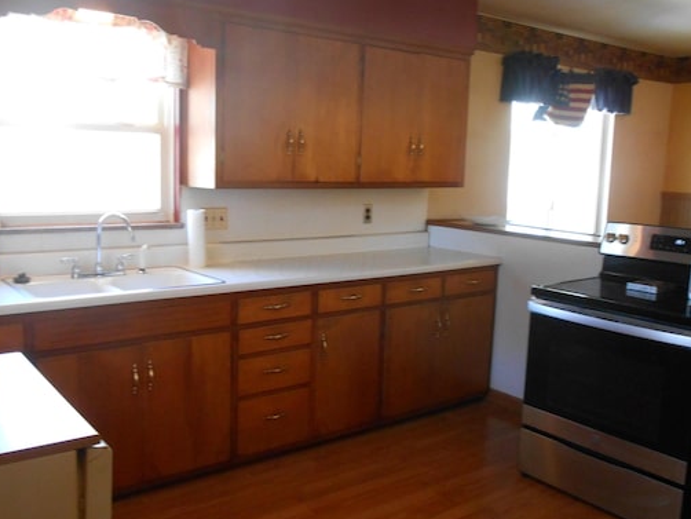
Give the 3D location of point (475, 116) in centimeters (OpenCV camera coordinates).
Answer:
(85, -93, 457)

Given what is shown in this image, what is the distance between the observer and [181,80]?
125 inches

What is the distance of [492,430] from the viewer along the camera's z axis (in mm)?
3603

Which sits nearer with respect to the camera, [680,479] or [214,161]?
[680,479]

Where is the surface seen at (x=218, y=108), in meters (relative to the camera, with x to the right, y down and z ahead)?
(-0.56, -0.67, 3.05)

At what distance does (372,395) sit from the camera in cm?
343

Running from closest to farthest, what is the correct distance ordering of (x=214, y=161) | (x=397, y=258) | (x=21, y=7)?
(x=21, y=7), (x=214, y=161), (x=397, y=258)

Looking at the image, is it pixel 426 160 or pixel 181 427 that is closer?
pixel 181 427

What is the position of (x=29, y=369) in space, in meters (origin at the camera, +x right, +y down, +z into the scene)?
(-0.80, 0.28, 1.71)

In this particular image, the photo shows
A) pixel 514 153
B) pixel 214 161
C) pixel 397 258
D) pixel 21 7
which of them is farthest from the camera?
pixel 514 153

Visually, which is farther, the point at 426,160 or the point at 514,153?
the point at 514,153

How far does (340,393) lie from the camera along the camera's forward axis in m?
3.29

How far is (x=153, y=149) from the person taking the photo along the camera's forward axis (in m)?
3.28

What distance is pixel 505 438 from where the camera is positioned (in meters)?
3.51

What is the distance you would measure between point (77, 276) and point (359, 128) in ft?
5.08

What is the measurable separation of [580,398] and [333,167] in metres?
1.57

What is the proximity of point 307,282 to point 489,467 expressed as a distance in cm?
118

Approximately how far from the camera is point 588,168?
5615 mm

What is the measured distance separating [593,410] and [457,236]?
1.59 m

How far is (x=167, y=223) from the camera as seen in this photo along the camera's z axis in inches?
129

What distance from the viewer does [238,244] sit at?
3.50m

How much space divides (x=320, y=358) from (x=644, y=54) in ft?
13.9

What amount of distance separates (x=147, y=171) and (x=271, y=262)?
0.75 meters
